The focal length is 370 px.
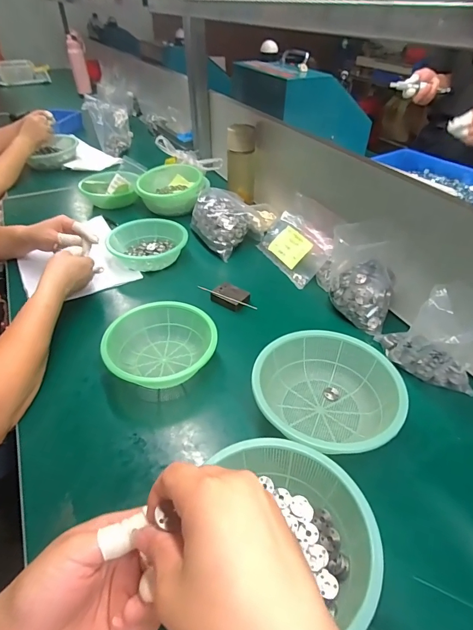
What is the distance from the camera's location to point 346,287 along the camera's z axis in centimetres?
63.3

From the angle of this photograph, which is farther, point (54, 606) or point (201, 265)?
point (201, 265)

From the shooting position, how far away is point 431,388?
0.552 metres

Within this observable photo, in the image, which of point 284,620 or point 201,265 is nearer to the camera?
point 284,620

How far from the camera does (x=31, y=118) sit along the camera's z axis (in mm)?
1180

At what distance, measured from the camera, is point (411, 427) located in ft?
1.661

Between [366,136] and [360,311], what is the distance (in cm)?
65.8

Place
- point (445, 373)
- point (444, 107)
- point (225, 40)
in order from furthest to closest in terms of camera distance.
point (444, 107) → point (225, 40) → point (445, 373)

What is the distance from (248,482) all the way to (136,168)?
98.1cm

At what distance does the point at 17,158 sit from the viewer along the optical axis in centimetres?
115.6

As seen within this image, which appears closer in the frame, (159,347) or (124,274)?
(159,347)

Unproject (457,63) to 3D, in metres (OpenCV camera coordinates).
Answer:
(0.641, -0.731, 1.086)

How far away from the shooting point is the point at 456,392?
544 mm

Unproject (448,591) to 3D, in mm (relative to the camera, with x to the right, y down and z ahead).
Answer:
(205, 267, 362)

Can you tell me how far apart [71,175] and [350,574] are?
51.47 inches

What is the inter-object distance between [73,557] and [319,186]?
0.776 m

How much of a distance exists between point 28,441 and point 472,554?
533 millimetres

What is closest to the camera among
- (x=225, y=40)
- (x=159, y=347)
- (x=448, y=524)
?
(x=448, y=524)

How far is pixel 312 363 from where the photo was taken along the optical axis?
564mm

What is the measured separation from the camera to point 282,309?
682 millimetres

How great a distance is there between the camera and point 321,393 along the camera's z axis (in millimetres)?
537

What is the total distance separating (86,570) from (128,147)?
1421 mm

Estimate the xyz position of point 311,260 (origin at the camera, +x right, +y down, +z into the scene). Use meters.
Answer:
(0.147, -0.108, 0.739)
